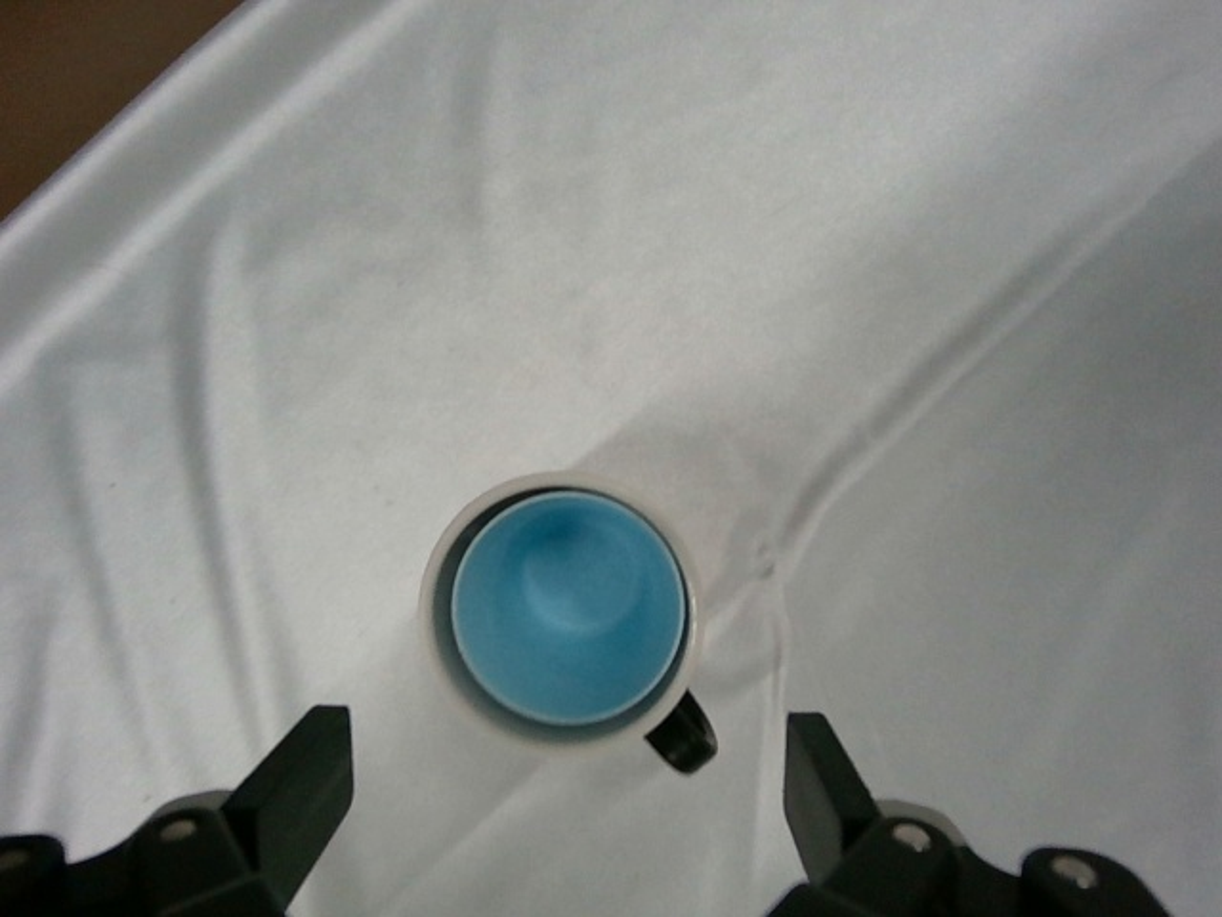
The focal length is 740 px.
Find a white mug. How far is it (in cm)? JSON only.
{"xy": [440, 597], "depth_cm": 24.5}
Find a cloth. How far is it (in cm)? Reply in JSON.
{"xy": [860, 230], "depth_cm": 32.5}
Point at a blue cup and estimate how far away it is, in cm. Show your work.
Location: (568, 608)
Endpoints: (495, 519), (640, 697)
Apparent size = √((640 − 495)² + (697 − 519)²) = 230 px
Real size ≈ 7.5 cm
Distance = focal length × real size / apparent size = 740 × 7.5 / 230 = 24.1 cm
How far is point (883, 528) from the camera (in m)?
0.32
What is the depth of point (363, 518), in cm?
33.1
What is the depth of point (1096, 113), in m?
0.32
